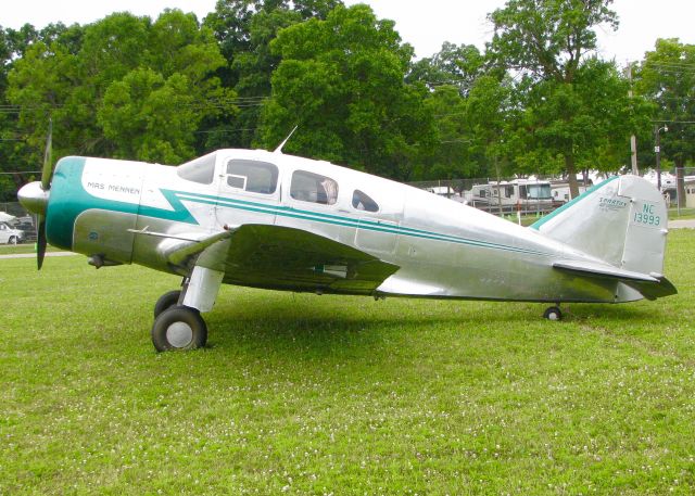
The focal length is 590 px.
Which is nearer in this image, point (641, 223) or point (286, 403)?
point (286, 403)

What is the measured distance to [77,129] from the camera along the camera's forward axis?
38.2 m

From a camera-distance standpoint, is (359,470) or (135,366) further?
(135,366)

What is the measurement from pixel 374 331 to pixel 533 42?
80.6 ft

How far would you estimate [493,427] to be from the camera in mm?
4609

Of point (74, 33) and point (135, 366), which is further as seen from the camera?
point (74, 33)

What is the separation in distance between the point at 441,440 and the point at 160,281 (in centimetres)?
1116

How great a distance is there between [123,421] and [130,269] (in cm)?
1340

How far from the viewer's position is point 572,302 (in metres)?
8.37

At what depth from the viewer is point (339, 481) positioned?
3.80 m

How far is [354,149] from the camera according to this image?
34.7m

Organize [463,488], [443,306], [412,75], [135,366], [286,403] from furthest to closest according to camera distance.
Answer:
1. [412,75]
2. [443,306]
3. [135,366]
4. [286,403]
5. [463,488]

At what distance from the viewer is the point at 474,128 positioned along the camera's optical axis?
3000 cm

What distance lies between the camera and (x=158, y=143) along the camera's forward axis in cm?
3472

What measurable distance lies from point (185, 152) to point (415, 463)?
116 ft

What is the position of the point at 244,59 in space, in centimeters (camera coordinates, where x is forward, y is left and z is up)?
(4491, 786, 1447)

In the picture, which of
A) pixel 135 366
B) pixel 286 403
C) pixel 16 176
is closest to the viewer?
pixel 286 403

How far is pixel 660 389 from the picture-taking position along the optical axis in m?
5.30

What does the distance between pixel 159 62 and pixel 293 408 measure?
39433 mm

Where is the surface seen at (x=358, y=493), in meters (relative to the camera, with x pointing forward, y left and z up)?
(3.66, -0.07, -1.53)

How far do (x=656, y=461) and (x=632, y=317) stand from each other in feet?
15.9

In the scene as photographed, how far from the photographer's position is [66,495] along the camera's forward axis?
3.72 metres

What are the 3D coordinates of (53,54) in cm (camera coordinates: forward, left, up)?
(4034, 2021, 1330)
